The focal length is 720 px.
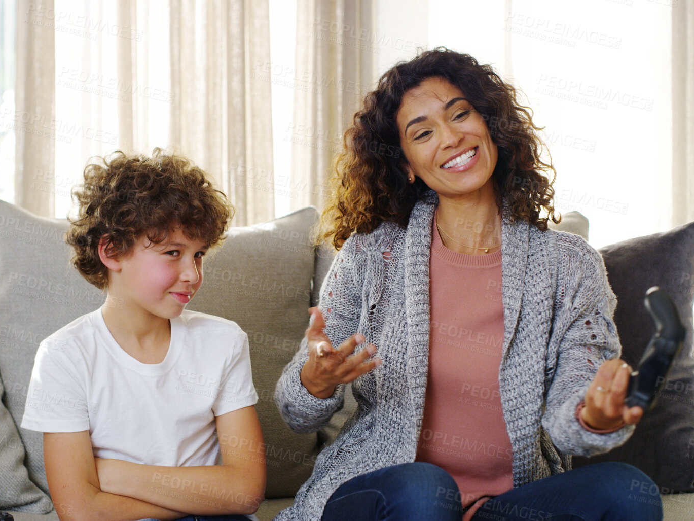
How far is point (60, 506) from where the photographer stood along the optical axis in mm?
1061

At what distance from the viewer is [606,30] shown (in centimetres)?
312

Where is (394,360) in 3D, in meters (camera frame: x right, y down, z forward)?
(0.08, 0.17, 1.21)

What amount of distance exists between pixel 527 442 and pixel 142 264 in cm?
67

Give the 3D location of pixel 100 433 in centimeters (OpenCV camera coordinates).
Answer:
(-39, 28, 114)

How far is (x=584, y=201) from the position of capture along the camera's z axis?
3.12 meters

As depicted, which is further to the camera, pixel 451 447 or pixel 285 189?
pixel 285 189

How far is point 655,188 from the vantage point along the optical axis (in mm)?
3152

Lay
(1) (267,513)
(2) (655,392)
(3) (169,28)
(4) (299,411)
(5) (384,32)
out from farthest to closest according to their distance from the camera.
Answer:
(5) (384,32)
(3) (169,28)
(1) (267,513)
(4) (299,411)
(2) (655,392)

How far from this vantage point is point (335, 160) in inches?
60.0

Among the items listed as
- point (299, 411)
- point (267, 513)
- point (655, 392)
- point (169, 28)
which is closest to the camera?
point (655, 392)

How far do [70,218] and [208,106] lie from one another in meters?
1.45

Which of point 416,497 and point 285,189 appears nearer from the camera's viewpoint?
point 416,497

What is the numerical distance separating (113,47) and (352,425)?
1.83 meters

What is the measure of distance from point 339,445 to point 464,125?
0.60 metres

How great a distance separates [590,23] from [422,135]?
7.09ft

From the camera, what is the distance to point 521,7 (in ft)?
10.1

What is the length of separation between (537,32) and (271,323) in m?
2.10

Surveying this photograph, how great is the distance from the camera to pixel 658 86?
123 inches

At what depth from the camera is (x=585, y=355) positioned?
117 centimetres

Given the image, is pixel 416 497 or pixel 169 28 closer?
pixel 416 497

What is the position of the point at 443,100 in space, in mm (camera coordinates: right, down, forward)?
(175, -289, 1315)

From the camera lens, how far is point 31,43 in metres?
2.36
